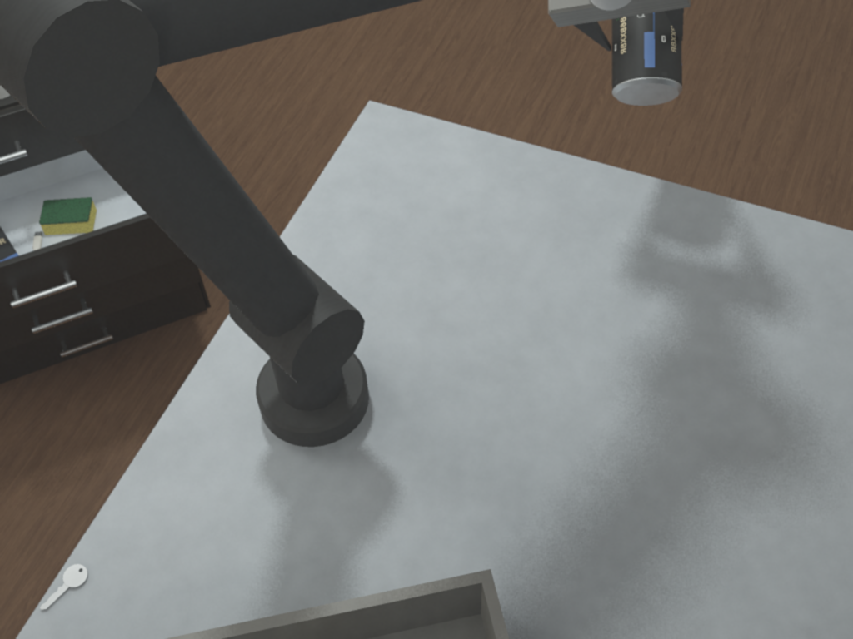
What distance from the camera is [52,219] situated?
187.2 centimetres

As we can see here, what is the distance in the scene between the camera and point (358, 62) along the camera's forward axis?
275.1 cm

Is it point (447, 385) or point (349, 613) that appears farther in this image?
point (447, 385)

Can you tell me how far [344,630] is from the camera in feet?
3.052

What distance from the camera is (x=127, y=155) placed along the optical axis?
69.0 cm

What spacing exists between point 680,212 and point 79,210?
110.8cm

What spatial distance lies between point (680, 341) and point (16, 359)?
1.492m

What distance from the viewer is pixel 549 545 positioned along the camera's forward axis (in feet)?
3.309

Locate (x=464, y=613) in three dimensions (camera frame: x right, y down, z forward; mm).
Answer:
(34, 264, 959)

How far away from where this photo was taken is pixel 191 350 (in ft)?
7.318

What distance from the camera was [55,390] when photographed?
2182mm

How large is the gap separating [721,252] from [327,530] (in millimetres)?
545

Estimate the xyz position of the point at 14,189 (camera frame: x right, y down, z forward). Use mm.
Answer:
(-748, -237, 1944)

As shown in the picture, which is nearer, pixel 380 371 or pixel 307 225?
pixel 380 371

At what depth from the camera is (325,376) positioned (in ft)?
3.281

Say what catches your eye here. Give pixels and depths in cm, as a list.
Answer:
- key (70, 582): 99.9 cm

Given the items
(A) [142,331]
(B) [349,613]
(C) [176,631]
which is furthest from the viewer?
(A) [142,331]

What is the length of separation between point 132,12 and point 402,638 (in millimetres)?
597
